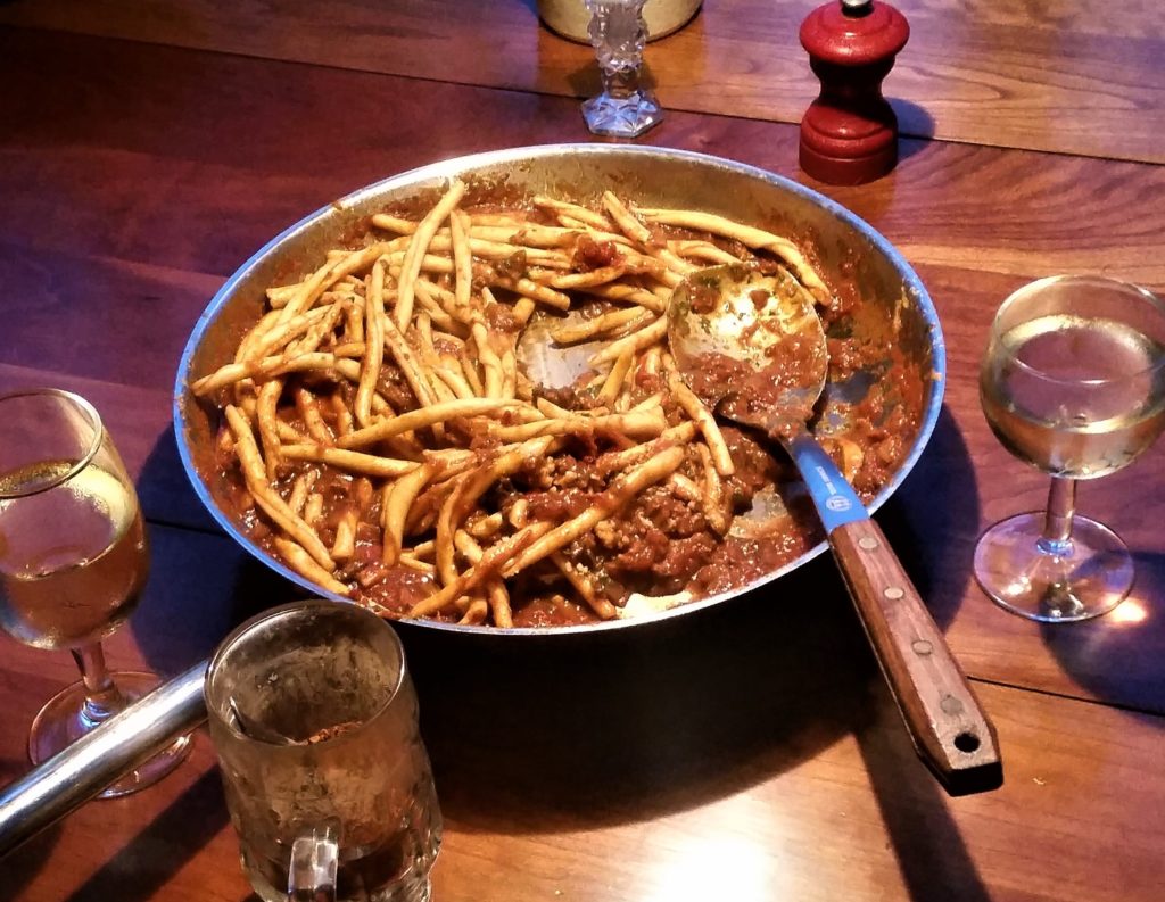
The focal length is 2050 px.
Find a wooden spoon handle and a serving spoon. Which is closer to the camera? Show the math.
Wooden spoon handle: at (918, 663), depth ~ 66.5 cm
Serving spoon: at (779, 398), depth ~ 85.1 cm
Comparison: 66.5 < 85.1
Closer to the camera: wooden spoon handle
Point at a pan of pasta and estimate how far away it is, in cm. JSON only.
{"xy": [536, 389], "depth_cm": 88.3}
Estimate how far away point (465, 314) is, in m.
0.898
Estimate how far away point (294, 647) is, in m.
0.669
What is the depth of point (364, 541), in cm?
81.3
